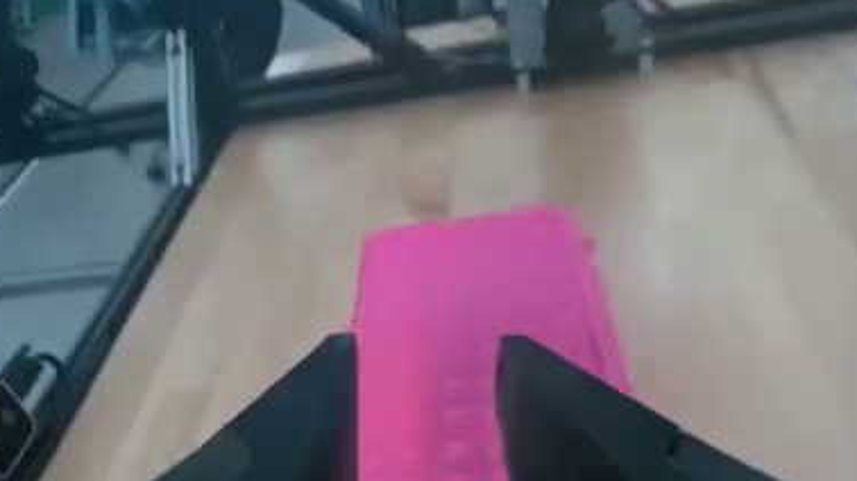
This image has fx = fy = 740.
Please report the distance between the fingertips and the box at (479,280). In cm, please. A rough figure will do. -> 27cm
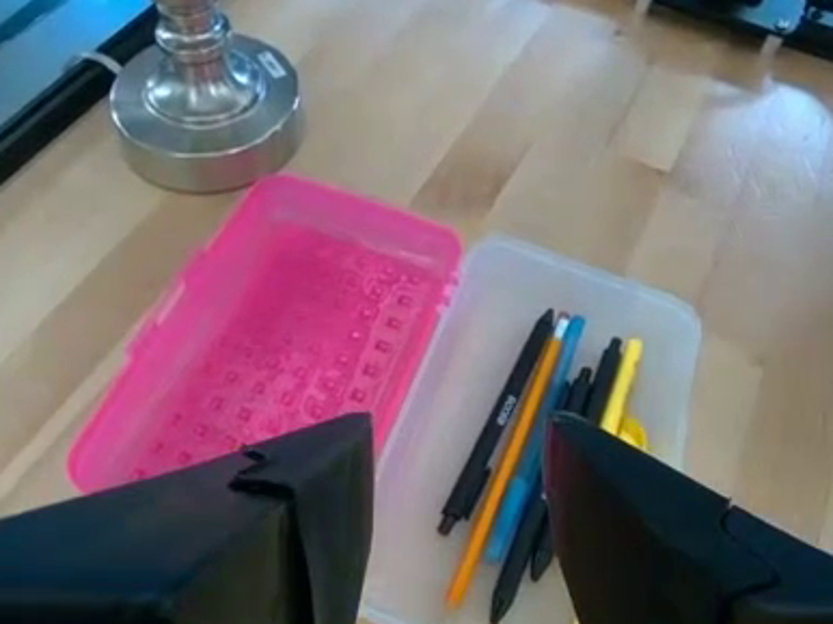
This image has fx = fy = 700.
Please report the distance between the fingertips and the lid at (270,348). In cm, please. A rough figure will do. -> 30cm
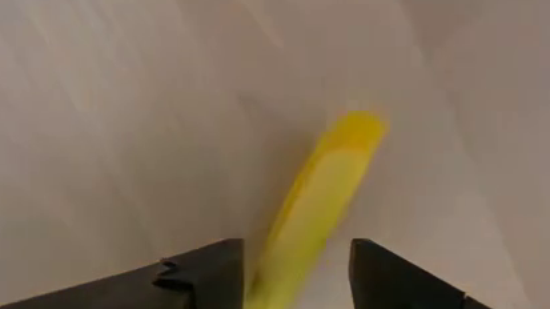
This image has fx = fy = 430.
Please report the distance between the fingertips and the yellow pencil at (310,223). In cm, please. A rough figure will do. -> 1cm
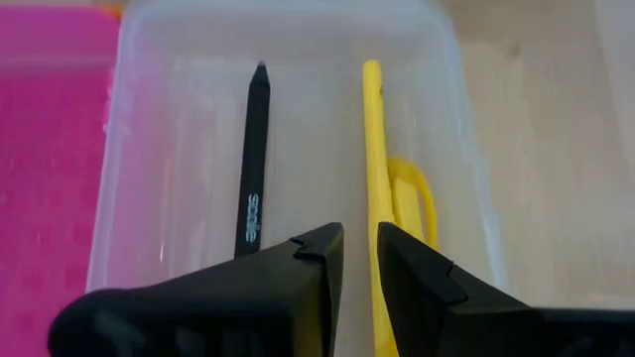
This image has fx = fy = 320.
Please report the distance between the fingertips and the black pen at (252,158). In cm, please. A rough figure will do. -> 6cm
